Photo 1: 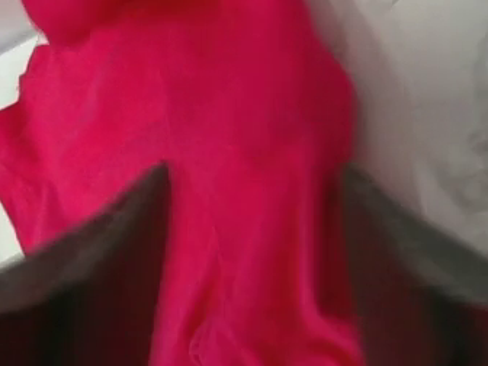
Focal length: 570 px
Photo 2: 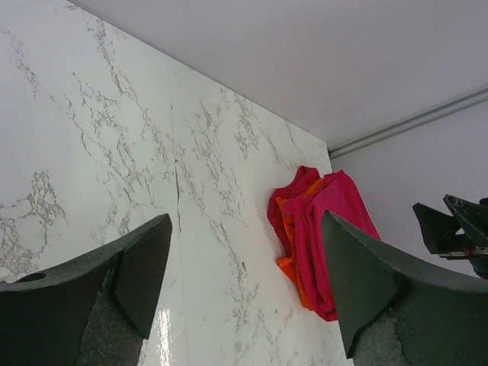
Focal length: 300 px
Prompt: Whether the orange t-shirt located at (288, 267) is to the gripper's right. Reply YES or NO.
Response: YES.

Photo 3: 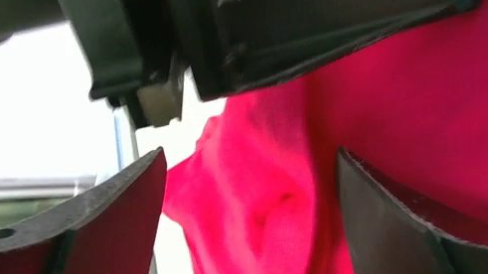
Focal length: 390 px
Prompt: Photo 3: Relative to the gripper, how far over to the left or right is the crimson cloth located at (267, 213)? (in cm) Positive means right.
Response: 0.8

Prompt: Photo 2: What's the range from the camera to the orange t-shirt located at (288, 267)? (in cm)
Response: 50.7

